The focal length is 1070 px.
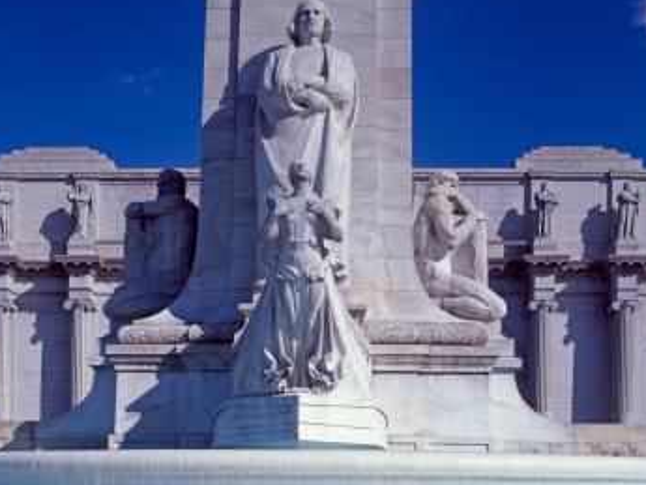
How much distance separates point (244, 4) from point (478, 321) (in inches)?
189

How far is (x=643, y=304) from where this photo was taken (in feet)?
181

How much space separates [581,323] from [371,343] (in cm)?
4677

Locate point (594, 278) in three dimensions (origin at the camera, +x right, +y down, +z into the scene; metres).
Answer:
(14.35, 1.88, 56.88)

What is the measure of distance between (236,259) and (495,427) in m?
3.57

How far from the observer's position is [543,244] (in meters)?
55.9

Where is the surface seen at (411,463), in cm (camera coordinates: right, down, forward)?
(55, 139, 675)

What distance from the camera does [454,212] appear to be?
13.3 metres

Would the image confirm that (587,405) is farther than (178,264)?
Yes

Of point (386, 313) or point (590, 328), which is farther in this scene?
point (590, 328)

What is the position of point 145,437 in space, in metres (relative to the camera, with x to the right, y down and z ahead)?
(-1.99, 2.18, 11.94)

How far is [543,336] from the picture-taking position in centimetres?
5561

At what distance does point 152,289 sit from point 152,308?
0.24 metres

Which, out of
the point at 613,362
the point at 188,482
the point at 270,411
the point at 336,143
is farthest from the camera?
the point at 613,362

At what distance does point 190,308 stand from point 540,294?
149 feet

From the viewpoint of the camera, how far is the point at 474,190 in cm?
5800

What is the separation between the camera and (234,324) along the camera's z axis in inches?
477

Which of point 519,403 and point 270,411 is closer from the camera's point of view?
point 270,411

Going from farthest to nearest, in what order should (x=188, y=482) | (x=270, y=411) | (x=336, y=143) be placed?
(x=336, y=143), (x=270, y=411), (x=188, y=482)

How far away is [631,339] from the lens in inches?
2154

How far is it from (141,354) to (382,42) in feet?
16.0

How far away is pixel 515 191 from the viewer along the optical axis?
58.0 m

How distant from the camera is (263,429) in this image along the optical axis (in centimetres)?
1025
